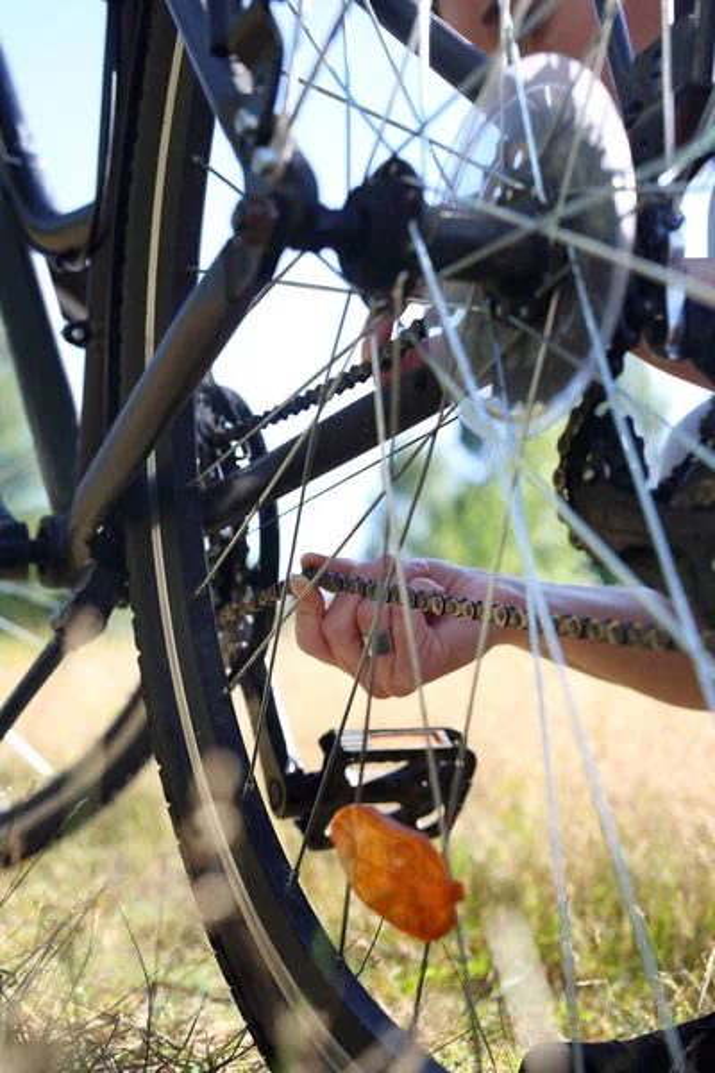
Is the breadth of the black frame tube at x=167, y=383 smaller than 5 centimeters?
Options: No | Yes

Yes

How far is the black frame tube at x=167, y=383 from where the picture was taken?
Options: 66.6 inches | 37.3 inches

37.3 inches

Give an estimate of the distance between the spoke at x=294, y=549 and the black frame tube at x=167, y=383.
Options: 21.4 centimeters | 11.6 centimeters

11.6 centimeters

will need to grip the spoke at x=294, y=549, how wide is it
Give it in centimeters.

0.2 centimeters

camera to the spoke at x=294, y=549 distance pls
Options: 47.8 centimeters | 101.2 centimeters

101.2 centimeters

